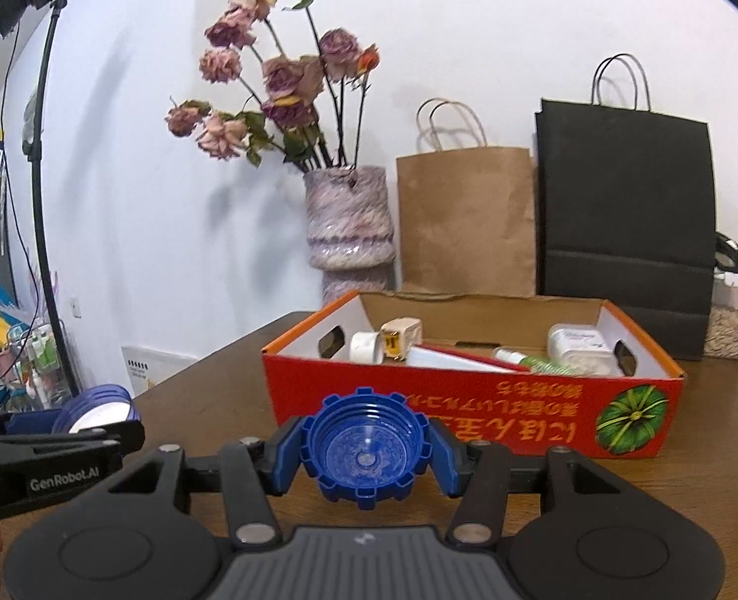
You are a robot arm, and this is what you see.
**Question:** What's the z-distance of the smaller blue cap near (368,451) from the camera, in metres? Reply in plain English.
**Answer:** The smaller blue cap near (368,451) appears at a camera distance of 0.131 metres.

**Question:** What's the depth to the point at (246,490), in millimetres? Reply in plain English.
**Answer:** In this image, the depth of the point at (246,490) is roughly 67 millimetres.

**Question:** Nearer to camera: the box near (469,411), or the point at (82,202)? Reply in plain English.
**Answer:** Comparing the box near (469,411) and the point at (82,202), the smaller distance from the camera belongs to the box near (469,411).

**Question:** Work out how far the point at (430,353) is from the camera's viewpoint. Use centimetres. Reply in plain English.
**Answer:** Seen from the camera, the point at (430,353) lies at a depth of 34.2 centimetres.

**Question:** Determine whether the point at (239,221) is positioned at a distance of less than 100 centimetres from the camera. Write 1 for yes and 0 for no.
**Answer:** 1

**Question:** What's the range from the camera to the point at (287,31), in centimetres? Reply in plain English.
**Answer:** The point at (287,31) has a depth from the camera of 58.0 centimetres.

